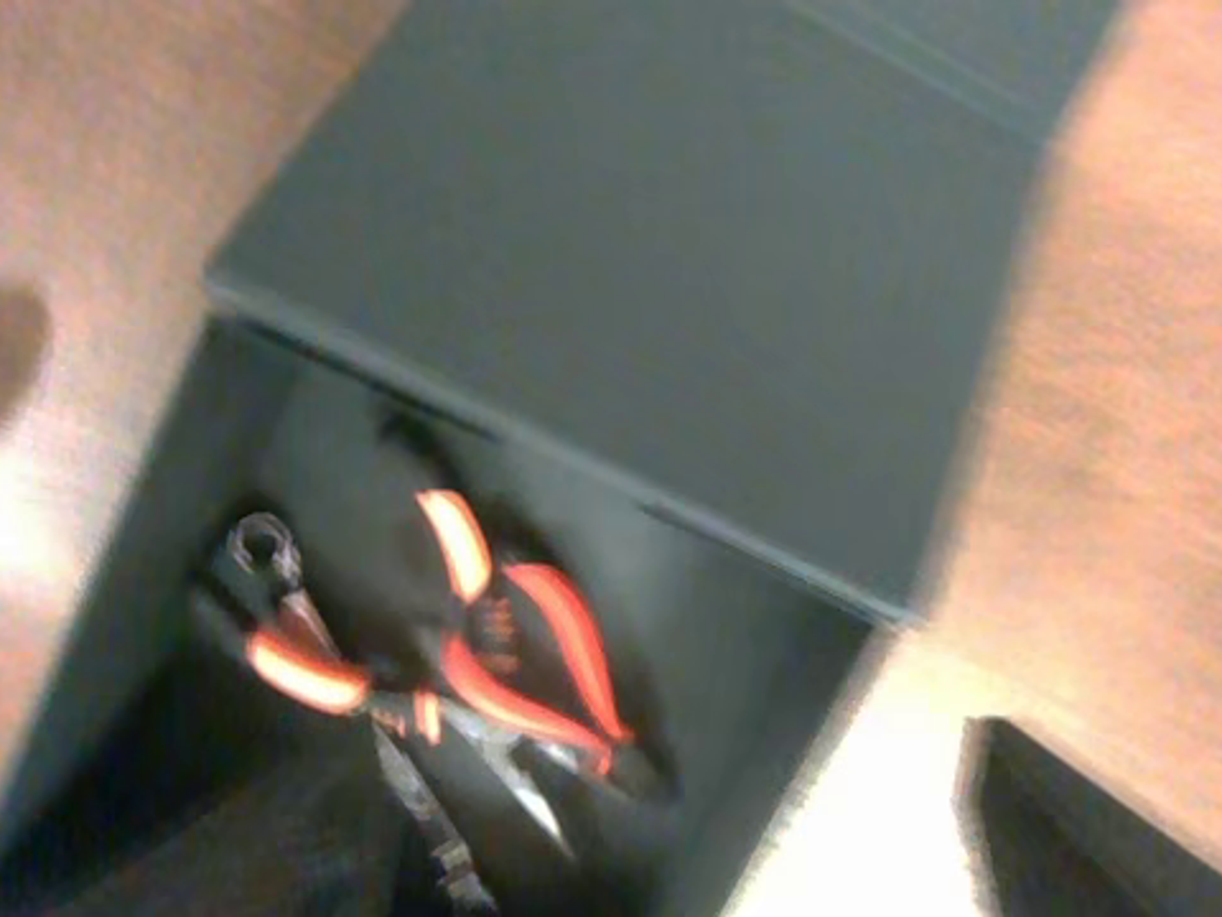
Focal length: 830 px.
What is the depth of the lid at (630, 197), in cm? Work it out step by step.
True span ≈ 20.5 cm
Endpoints: (343, 101), (993, 318)
Apparent span = √((993 - 343)² + (318 - 101)²) = 685 px
Distance = focal length × true span / apparent span = 830 × 20.5 / 685 = 24.8 cm
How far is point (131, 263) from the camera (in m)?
0.280
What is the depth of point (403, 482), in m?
0.290
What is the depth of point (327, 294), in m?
0.210
